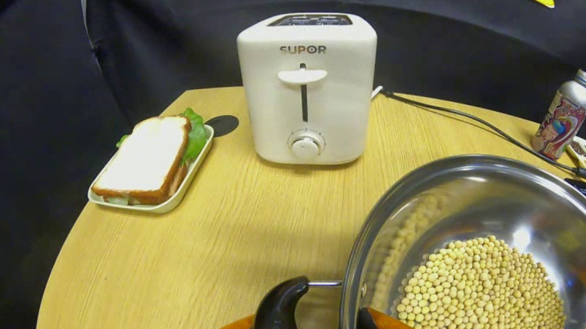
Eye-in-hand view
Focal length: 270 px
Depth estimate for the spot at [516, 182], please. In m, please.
0.162 m
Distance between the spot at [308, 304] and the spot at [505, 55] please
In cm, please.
62.2 cm
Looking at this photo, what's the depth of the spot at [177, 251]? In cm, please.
20.2 cm
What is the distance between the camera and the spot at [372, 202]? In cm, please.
23.3 cm
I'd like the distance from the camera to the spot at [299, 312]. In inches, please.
6.2 in
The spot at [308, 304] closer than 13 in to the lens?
Yes
